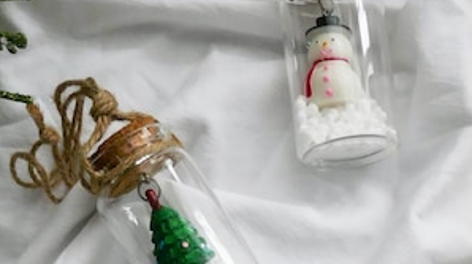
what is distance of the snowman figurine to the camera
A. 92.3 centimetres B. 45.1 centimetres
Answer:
B
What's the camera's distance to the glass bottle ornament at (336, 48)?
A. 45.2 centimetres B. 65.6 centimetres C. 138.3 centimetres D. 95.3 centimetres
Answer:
A
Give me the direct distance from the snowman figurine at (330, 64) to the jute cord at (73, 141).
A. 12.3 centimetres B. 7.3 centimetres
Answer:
B
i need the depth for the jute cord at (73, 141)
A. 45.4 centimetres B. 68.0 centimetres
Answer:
A
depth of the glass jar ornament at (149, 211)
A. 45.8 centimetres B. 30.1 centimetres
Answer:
A
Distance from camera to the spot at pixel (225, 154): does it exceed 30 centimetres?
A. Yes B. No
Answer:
A
